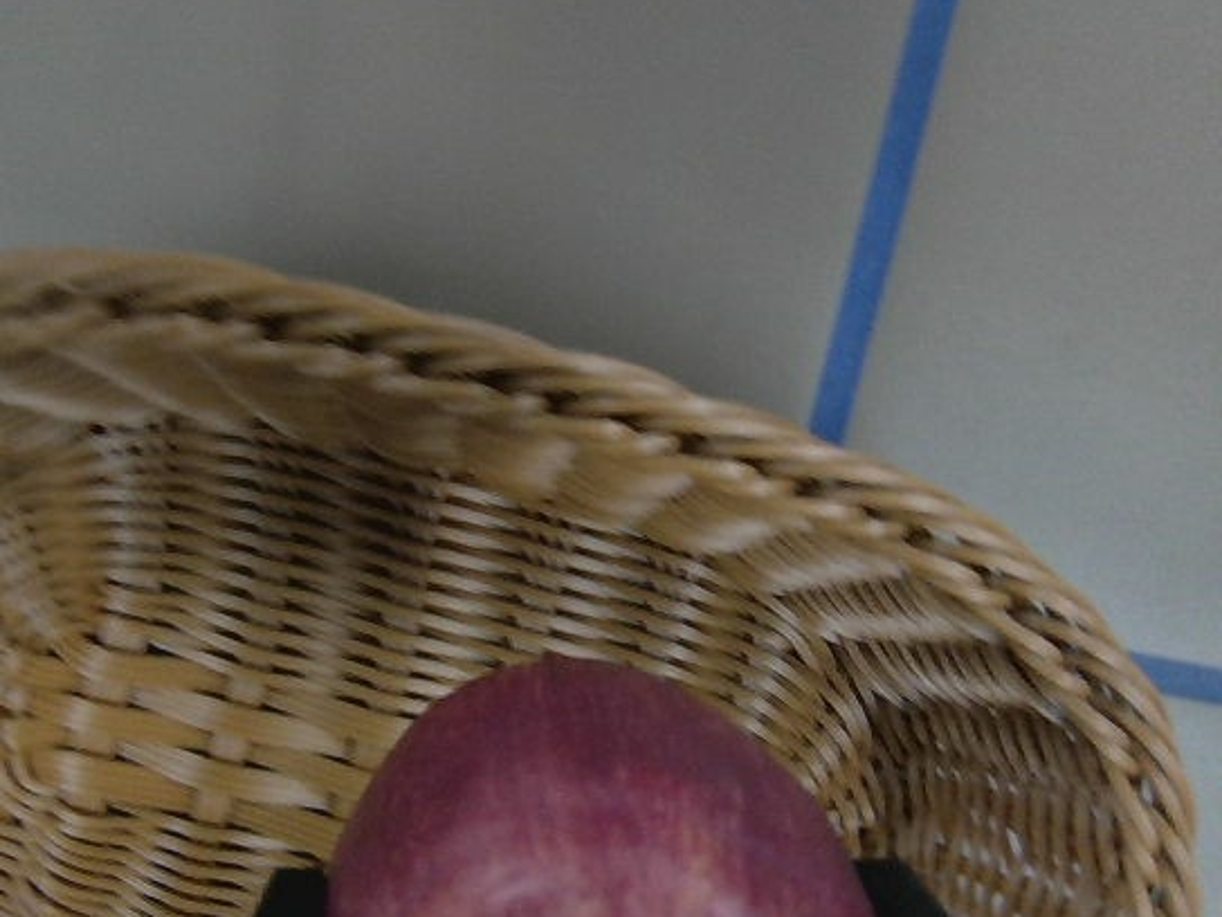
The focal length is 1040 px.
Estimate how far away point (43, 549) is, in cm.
25.4
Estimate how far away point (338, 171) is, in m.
0.25
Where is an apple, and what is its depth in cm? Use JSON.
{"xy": [585, 877], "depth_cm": 12.7}
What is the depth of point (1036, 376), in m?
0.26
